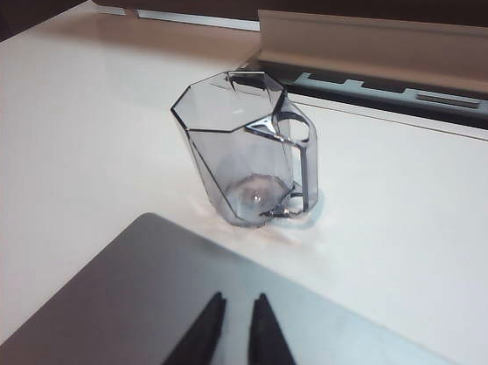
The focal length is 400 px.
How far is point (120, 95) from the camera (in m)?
0.520
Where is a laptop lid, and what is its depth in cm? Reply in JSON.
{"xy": [170, 294], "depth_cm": 25.6}
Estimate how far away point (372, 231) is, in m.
0.298
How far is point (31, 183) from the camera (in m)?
0.402
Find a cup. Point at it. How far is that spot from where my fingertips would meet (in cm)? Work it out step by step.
Where the fingertips would meet: pixel (241, 308), depth ≈ 9.6 cm
Cup: pixel (247, 150), depth ≈ 25.8 cm
Forward = object depth − fingertip depth = 25.8 − 9.6 = 16.2 cm
Right of the fingertips ≈ -1.1 cm
Down from the fingertips ≈ -3.9 cm
Total distance = √(forward² + right² + down²) = √(16.2² + (-1.1)² + (-3.9)²) = 16.7 cm
